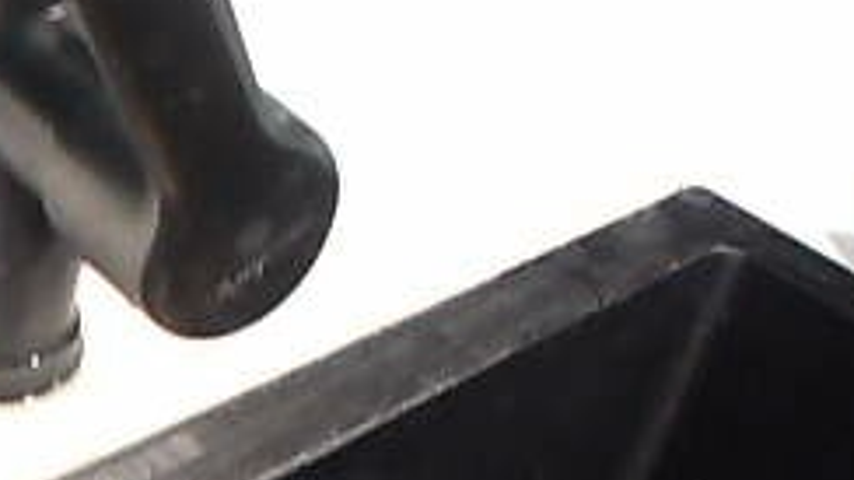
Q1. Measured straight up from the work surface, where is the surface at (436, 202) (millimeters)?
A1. 0mm

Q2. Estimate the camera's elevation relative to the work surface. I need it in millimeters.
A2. 217mm

